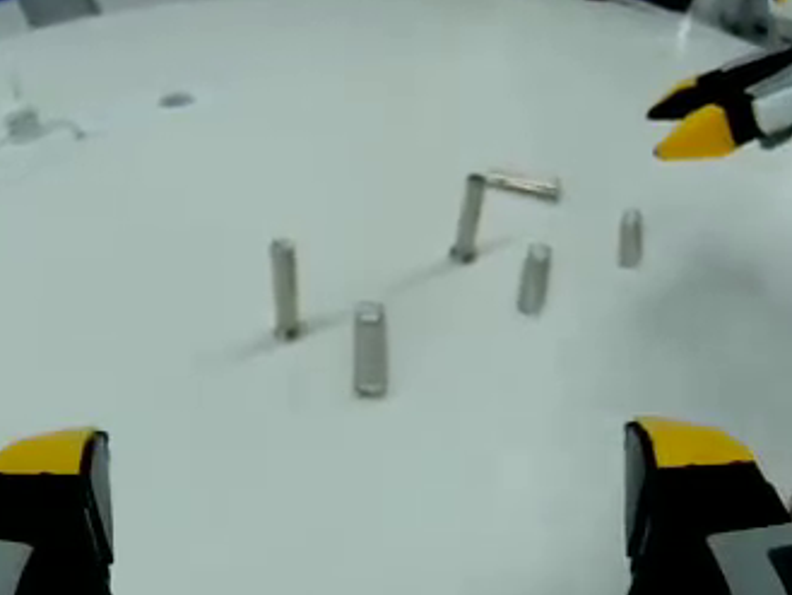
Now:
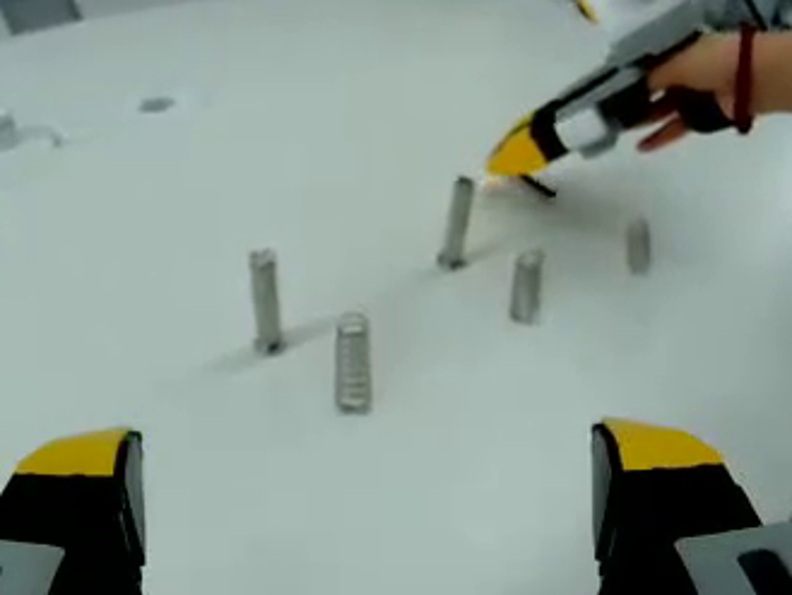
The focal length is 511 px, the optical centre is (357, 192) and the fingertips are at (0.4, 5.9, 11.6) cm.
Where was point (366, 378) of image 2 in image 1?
[383, 365]
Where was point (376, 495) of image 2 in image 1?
[390, 478]
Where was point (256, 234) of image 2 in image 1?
[272, 224]
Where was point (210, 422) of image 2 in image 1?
[228, 406]
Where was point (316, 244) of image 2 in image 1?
[331, 235]
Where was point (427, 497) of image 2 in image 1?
[440, 481]
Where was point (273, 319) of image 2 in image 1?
[291, 307]
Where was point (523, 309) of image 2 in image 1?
[531, 302]
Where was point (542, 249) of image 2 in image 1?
[550, 244]
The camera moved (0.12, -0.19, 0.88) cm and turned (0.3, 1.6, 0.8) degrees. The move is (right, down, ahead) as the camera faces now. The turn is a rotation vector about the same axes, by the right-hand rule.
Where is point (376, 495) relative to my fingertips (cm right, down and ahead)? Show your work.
In image 1: (390, 478)
Lens distortion: too large to triangulate
Depth by eye ≈ 18.1 cm
Right of the camera ≈ 0.8 cm
Down from the camera ≈ 12.3 cm
Offset = (right, down, depth) - fingertips = (0.8, 12.3, 18.1) - (0.4, 5.9, 11.6) = (0.4, 6.4, 6.5) cm
If I closed now, would that point be between the fingertips? no
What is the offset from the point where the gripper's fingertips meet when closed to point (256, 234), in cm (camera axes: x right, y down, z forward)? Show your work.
In image 1: (272, 224)
Lens distortion: small
Corrected for the turn = (272, 224) rotated by (-0.3, -1.6, -0.8) degrees = (258, 228)
Parallax in y = 228 - 234 = -6 px, too small to triangulate
Depth by eye ≈ 32.9 cm
Right of the camera = (x - centre x) · depth / focal length = (256 - 357) · 32.9 / 511 = -6.5 cm
Down from the camera = (y - centre y) · depth / focal length = (234 - 192) · 32.9 / 511 = 2.7 cm
Offset = (right, down, depth) - fingertips = (-6.5, 2.7, 32.9) - (0.4, 5.9, 11.6) = (-6.9, -3.2, 21.3) cm
If I closed now, would that point be between the fingertips? no
